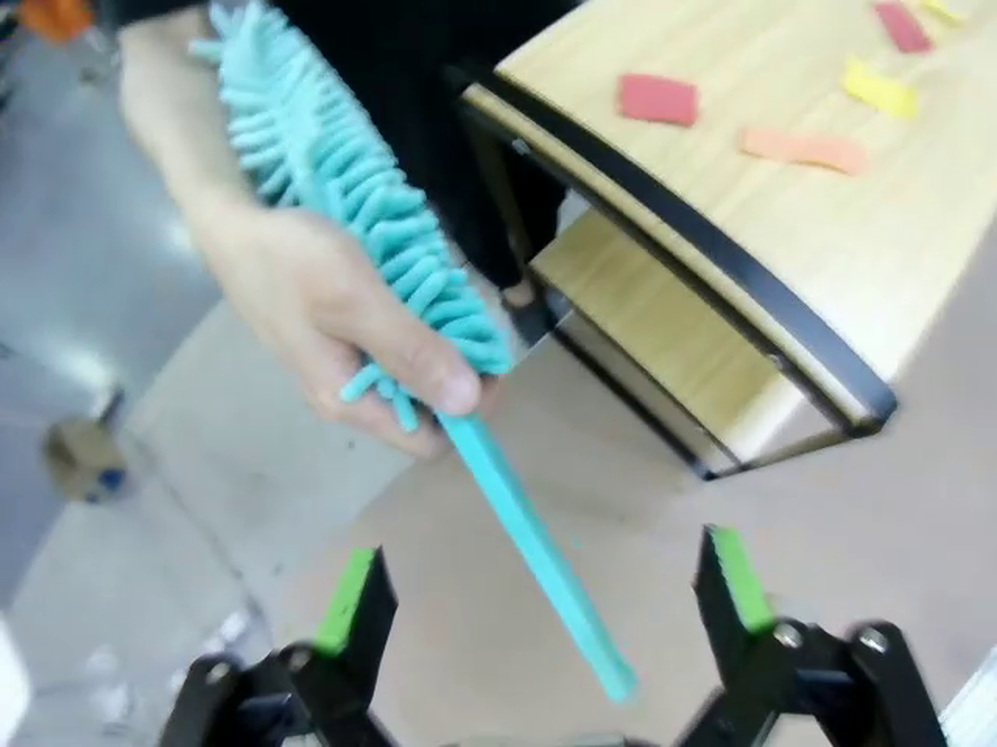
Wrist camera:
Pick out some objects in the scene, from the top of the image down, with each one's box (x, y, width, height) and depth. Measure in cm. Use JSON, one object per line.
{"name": "red paper piece", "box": [874, 2, 59, 51], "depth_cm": 18.7}
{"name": "yellow paper piece", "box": [841, 58, 77, 60], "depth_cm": 18.0}
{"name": "red paper piece", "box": [618, 73, 80, 53], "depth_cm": 19.9}
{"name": "orange paper strip", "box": [740, 128, 128, 48], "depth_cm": 17.9}

